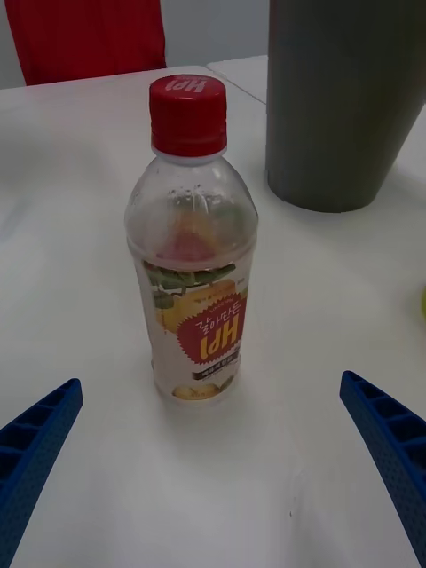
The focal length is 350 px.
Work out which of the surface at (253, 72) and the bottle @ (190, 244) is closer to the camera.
the bottle @ (190, 244)

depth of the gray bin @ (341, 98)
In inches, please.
13.2 in

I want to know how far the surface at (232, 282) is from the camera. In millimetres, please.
176 mm

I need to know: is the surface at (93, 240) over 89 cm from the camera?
no

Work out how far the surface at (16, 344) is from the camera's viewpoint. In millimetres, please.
289 mm

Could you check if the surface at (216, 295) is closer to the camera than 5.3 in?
no

